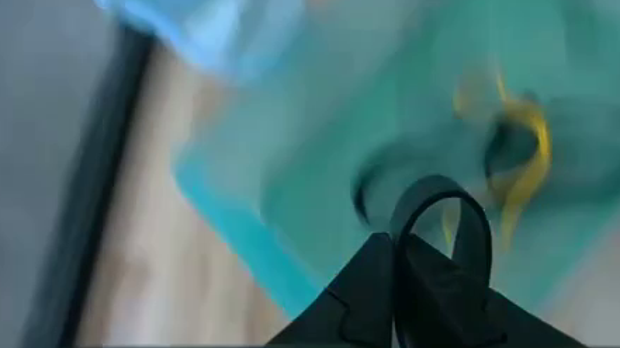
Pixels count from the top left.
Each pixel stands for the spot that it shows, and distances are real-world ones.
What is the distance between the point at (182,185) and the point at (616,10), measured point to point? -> Roughly 0.300 m.
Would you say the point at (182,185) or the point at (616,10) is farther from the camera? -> The point at (182,185).
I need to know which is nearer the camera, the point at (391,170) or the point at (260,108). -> The point at (391,170).
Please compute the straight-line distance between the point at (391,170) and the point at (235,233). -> Roughly 0.109 m.
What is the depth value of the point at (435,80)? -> Roughly 0.281 m.
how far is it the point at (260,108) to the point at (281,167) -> Roughly 0.052 m.
